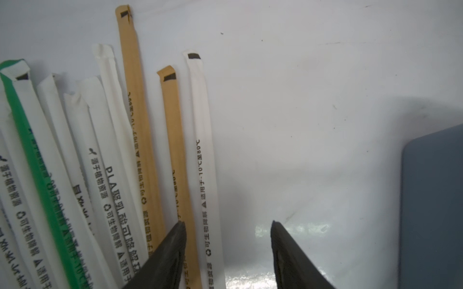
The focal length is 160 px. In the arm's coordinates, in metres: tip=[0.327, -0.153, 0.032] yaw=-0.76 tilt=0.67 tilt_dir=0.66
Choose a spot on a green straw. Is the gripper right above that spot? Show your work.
Green straw: pixel (44, 183)
Going straight down, the gripper lands at: (226, 222)
Gap right in the image: about -0.117 m
Gap up in the image: about 0.027 m
Image right, in the arm's axes = (cos(yaw), sin(yaw)) = (cos(-0.76), sin(-0.76)) = (0.725, -0.689)
Image up, in the arm's axes = (-sin(yaw), cos(yaw)) = (0.689, 0.725)
Move = gap right * image right + gap up * image up = -0.117 * (0.725, -0.689) + 0.027 * (0.689, 0.725) = (-0.066, 0.100) m
New position = tip + move = (0.327, -0.153) + (-0.066, 0.100) = (0.261, -0.053) m
Distance to move = sqrt((-0.066)^2 + 0.100^2) = 0.120 m
Lined up (within 0.02 m)? 0.120 >= 0.02, so no
